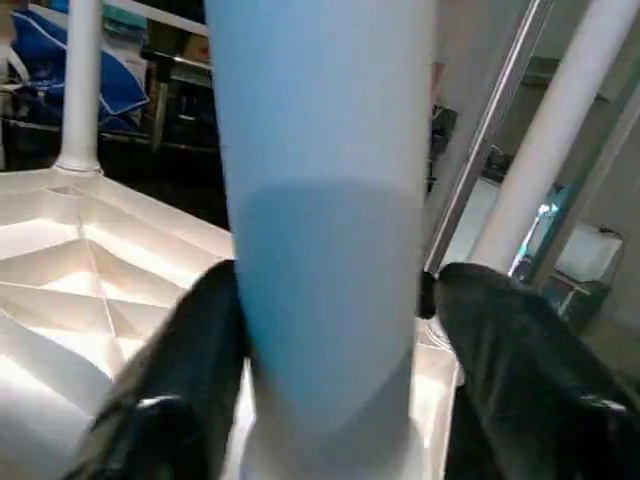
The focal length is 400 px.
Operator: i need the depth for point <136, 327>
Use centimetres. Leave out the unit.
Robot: 29.0
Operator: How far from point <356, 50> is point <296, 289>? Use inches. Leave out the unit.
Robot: 1.8
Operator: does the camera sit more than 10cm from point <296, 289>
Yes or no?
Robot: No
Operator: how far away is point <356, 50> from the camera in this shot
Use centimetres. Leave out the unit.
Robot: 6.6
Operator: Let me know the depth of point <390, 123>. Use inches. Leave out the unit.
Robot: 2.8
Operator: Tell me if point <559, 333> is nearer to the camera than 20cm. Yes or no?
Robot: Yes
